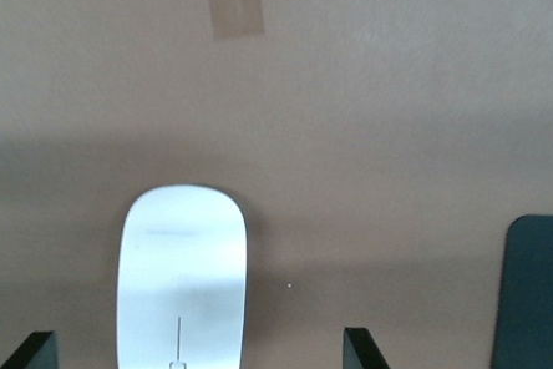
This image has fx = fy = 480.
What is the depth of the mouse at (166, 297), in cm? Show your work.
Real size ≈ 6.0 cm
Edge pixels: (116, 295), (245, 302)
Size in the image = √((245 - 116)² + (302 - 295)²) = 129 px
Distance = focal length · real size / size in the image = 480 · 6.0 / 129 = 22.3 cm
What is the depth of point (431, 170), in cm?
23.4
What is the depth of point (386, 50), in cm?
22.7
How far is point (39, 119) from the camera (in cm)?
23.0
